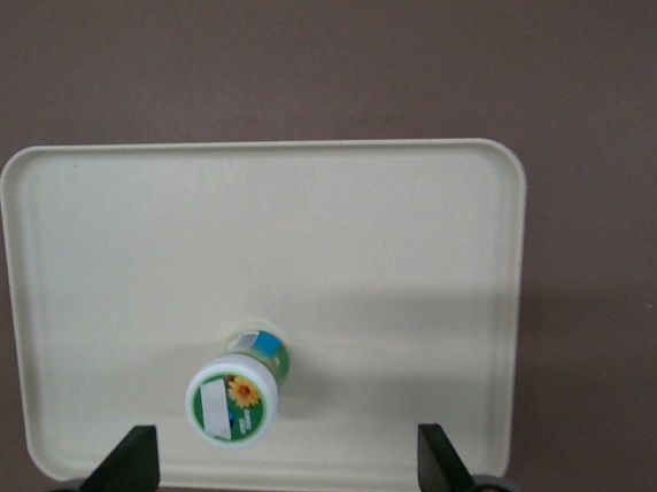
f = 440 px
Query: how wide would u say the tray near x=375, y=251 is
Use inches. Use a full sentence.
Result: The breadth of the tray near x=375, y=251 is about 10.8 inches.
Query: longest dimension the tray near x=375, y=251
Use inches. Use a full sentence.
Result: Based on the photo, the length of the tray near x=375, y=251 is estimated at 15.5 inches.
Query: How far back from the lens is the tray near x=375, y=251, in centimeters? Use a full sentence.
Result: Measured from the camera, the tray near x=375, y=251 is 32.9 centimeters away.
